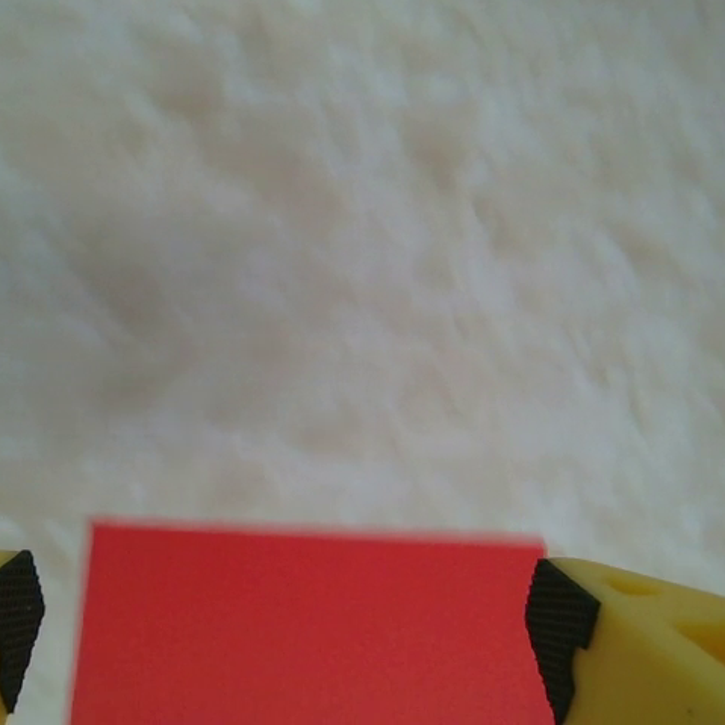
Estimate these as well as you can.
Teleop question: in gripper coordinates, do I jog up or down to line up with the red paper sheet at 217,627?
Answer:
Move down.
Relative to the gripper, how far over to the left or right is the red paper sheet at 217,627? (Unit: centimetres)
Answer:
About 2.5 centimetres to the left.
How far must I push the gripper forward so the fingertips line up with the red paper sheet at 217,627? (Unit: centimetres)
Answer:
8.7 centimetres from the fingertips.
